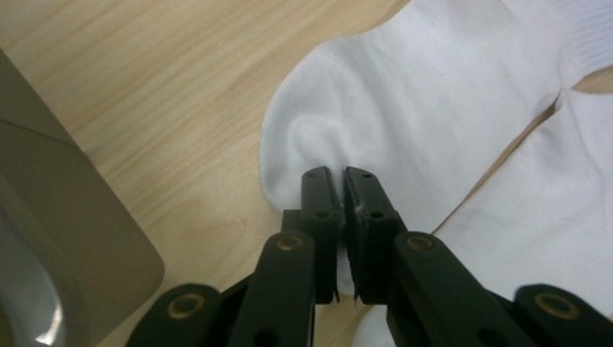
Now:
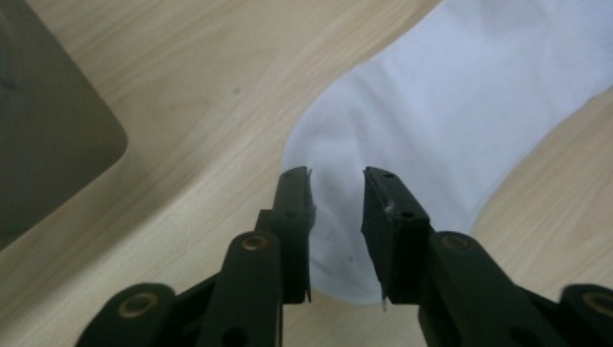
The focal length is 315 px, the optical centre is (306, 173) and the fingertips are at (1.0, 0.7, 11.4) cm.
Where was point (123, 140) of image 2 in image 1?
[162, 270]
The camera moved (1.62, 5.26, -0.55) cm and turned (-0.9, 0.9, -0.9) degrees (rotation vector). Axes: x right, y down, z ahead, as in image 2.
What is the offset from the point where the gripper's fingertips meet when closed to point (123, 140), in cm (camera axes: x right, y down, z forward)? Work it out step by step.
In image 1: (162, 270)
Lens distortion: small
With the camera's turn undone = (162, 270) rotated by (0.9, -0.9, 0.9) degrees = (155, 263)
Parallax in y = 263 - 140 = 123 px
Pixels from centre = 263 - 173 = 90 px
Depth = (focal length · move down - pixels from centre · move ahead) / parallax = (315 · 5.26 - 90 · (-0.55)) / 123 = (1656.9 - (-49.5)) / 123 = 1706.4 / 123 = 13.9 cm
Right of the camera = (x - centre x) · depth / focal length = (123 - 306) · 13.9 / 315 = -8.1 cm
Down from the camera = (y - centre y) · depth / focal length = (140 - 173) · 13.9 / 315 = -1.5 cm
From the fingertips = (right, down, depth) - fingertips = (-8.1, -1.5, 13.9) - (1.0, 0.7, 11.4) = (-9.1, -2.2, 2.5) cm
Would the fingertips close on that exact spot? no
